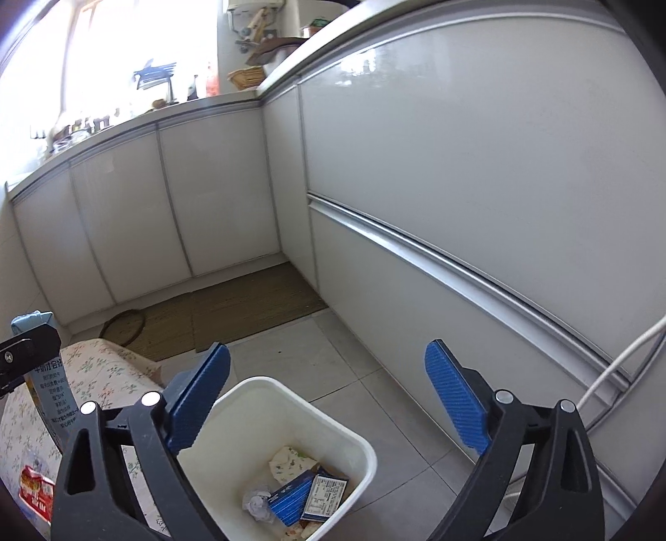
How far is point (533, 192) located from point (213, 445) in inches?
19.53

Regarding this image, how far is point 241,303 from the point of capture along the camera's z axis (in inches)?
36.80

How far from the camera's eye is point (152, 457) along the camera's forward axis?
3.9 centimetres

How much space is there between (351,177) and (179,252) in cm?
78.2

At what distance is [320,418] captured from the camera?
278mm

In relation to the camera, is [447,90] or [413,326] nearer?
[447,90]

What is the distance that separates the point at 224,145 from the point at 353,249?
2.188 feet

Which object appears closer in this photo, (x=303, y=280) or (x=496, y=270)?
(x=496, y=270)

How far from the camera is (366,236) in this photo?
0.443 m

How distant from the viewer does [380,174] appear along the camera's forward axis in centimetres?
36.2

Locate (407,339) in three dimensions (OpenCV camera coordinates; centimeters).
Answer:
(13.7, 11.3, 42.3)

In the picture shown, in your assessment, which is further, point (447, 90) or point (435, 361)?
point (447, 90)

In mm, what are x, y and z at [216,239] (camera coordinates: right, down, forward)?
(-446, -139, 947)

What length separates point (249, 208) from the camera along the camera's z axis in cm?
95.5

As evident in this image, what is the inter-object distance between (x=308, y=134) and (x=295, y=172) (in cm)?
15.8

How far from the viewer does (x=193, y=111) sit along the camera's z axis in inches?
26.74

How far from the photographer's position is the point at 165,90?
32.28 inches

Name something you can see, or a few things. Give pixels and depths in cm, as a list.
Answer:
- bin [291,400]: 30.5 cm
